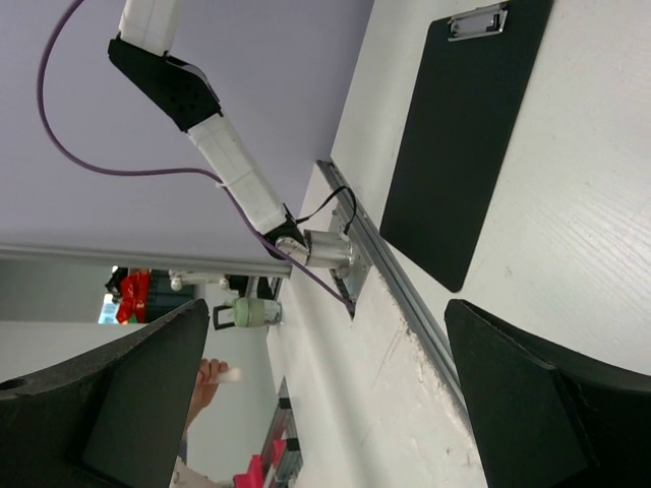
Where's the black clipboard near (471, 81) relative to the claw, left or right?
right
How far ahead along the tool axis is the black clipboard from the TCP?
around 35.9 centimeters
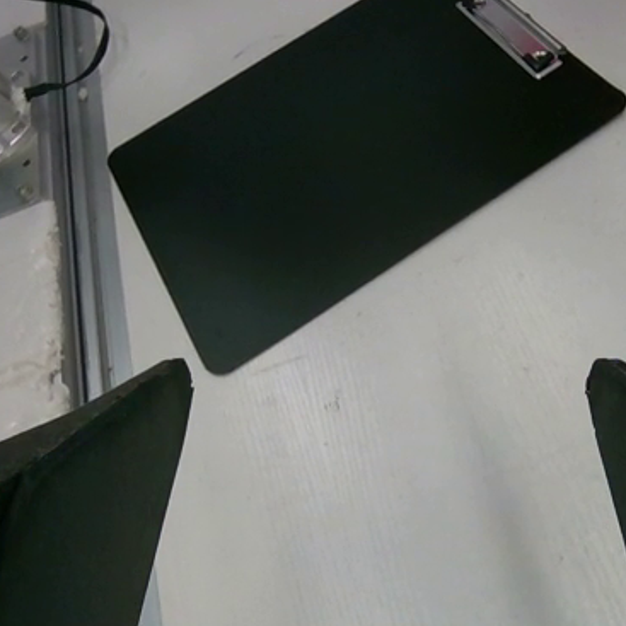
Where's the clipboard near (302, 178) relative to the claw, left or right?
left
How far ahead along the tool axis is the clipboard near (302, 178) from the TCP?
around 26.4 centimeters
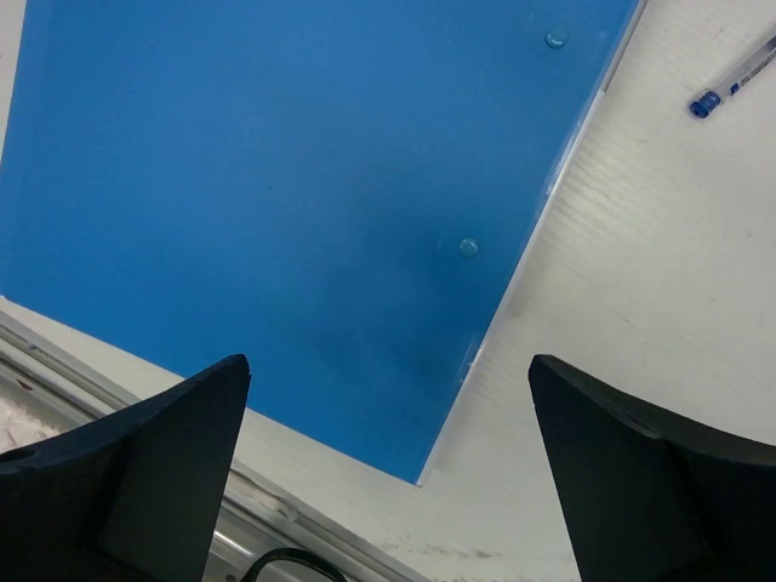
Where's the pen relative to the claw, left or right?
right
How far ahead along the tool axis is the pen from the TCP?
around 11.2 centimeters
